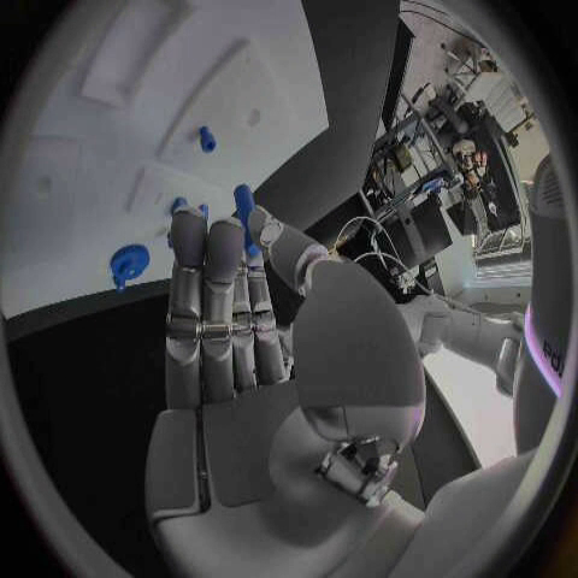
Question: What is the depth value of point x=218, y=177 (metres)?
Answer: 0.182 metres or so.

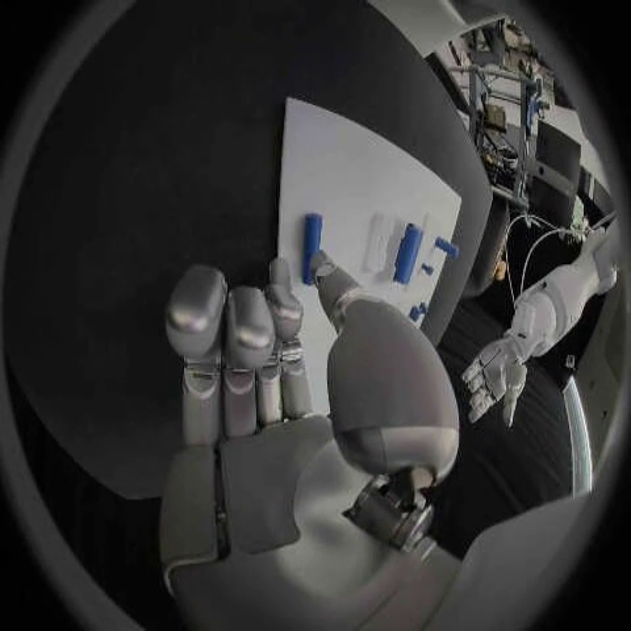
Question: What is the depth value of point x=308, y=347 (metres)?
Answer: 0.215 metres or so.

